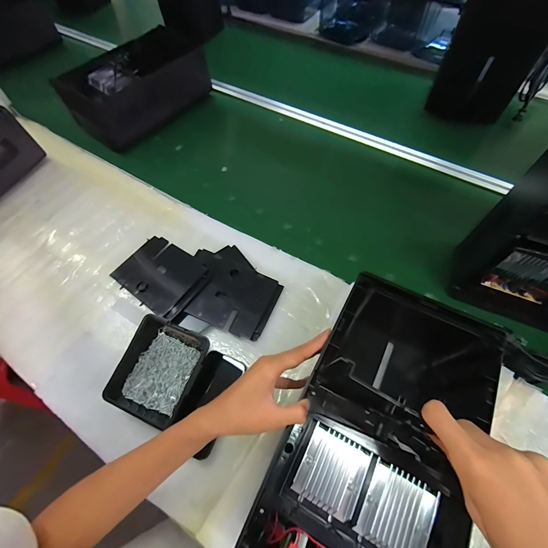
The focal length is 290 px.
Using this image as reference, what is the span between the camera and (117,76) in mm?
739

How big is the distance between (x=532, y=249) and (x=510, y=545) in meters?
0.382

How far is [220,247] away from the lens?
0.584 meters

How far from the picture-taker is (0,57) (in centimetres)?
96.5

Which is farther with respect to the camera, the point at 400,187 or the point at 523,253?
the point at 400,187

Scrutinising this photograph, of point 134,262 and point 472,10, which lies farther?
point 472,10

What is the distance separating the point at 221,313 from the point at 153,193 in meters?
0.370

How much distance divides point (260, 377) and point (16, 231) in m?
0.688

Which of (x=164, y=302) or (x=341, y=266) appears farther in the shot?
(x=341, y=266)

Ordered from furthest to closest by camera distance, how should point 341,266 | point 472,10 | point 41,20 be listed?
point 41,20, point 472,10, point 341,266

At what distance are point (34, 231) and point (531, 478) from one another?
0.873m

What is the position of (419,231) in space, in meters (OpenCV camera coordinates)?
(0.353, -0.102, 0.692)

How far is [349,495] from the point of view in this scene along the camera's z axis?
318 mm

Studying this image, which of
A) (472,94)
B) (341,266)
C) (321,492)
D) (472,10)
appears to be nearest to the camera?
(321,492)

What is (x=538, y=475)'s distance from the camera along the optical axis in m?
0.188

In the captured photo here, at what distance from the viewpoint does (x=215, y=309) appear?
51.9 centimetres

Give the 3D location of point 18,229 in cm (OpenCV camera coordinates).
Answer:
(-57.9, -10.1, 65.0)

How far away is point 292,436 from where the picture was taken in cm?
34.7

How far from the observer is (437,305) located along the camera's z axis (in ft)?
1.236

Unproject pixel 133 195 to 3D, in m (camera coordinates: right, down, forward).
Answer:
(-0.338, -0.190, 0.689)

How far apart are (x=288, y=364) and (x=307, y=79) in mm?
1278

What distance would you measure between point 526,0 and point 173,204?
0.842 metres

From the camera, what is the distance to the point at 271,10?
1207mm
